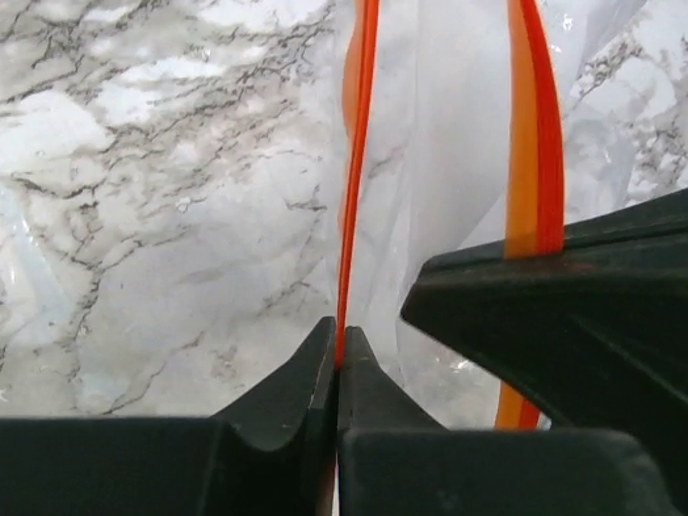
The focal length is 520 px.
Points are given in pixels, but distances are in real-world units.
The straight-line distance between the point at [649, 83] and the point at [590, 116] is 82 mm.
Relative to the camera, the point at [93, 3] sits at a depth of 215 mm.
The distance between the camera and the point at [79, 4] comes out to 212 mm.
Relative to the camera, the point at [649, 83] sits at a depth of 401 mm.
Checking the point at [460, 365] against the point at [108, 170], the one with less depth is the point at [108, 170].
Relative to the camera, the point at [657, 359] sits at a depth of 89 mm.
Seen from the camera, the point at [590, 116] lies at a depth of 365 mm.
